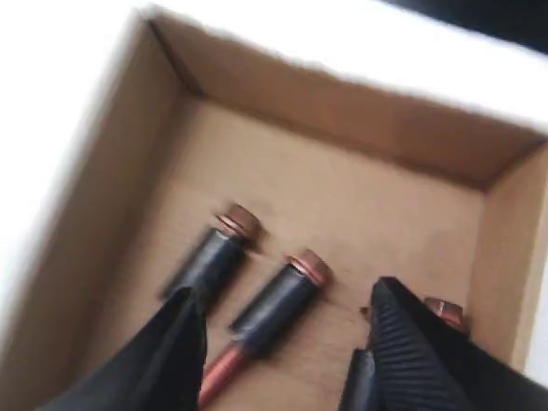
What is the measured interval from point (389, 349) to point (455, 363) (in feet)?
0.104

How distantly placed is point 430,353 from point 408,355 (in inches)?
0.51

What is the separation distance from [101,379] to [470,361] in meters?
0.065

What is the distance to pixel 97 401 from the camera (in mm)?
77

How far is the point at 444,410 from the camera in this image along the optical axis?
0.080 meters

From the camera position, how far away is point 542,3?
22.1 cm

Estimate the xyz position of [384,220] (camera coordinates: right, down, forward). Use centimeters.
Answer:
(5.0, 0.7, 20.5)

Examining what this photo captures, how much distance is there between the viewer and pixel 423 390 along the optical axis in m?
0.091

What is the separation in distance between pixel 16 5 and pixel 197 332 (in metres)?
0.182

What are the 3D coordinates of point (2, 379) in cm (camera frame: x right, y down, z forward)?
(-9.7, 6.2, 17.2)

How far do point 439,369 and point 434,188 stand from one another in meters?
0.139

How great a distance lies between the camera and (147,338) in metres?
0.096

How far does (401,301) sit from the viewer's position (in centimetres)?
10.5

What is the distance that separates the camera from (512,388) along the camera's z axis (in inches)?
2.87

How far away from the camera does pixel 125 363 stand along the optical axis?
8.8 centimetres

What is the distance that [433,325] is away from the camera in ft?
0.309

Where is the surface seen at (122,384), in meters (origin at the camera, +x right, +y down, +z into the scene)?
(-0.026, 0.031, 0.081)
